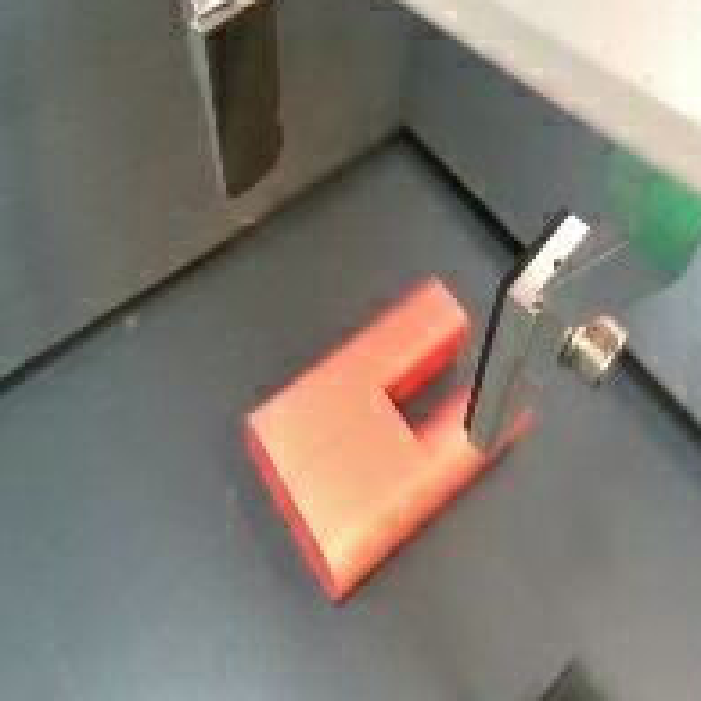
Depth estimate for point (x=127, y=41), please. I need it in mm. Maybe 250 mm.
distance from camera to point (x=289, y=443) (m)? Point (x=289, y=443) sits about 0.212 m away.
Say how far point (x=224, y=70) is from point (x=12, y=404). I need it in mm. I get 162 mm.
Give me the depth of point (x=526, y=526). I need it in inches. Roughly 9.1 in.
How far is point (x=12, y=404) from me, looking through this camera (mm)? 238 mm or so.
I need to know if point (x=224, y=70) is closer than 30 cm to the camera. Yes
